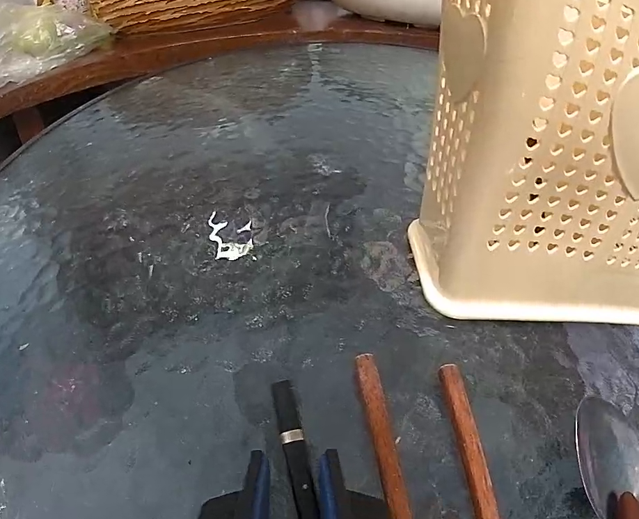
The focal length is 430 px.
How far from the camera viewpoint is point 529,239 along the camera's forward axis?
143mm

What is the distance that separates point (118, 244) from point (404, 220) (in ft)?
0.483

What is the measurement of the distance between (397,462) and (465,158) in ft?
0.332

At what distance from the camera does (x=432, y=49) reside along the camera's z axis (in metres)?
0.537

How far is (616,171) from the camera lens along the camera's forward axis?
0.117 meters

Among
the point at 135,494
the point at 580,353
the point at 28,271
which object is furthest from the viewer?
the point at 28,271

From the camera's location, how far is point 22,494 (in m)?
0.106

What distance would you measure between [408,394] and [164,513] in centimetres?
9.3

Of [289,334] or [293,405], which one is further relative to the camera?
[289,334]

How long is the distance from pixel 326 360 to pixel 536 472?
3.47 inches

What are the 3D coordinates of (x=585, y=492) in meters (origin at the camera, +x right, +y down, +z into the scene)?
(0.098, 0.077, 0.114)

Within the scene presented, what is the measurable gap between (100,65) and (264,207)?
0.473 metres

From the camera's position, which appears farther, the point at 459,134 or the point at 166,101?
the point at 166,101

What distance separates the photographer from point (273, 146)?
279 millimetres

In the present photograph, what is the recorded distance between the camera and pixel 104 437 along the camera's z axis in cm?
12.6

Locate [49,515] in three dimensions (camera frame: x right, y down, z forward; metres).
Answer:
(-0.091, 0.081, 0.102)

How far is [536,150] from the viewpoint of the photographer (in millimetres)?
116

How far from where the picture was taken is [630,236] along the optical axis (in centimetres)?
13.7

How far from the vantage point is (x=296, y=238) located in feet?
0.674

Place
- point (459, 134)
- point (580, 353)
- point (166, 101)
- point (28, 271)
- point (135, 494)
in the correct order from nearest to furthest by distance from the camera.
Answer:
point (135, 494)
point (459, 134)
point (580, 353)
point (28, 271)
point (166, 101)

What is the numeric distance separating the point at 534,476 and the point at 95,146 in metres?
0.343

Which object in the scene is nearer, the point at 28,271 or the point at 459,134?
the point at 459,134

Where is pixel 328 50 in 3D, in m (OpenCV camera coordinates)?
(0.014, -0.260, 0.482)
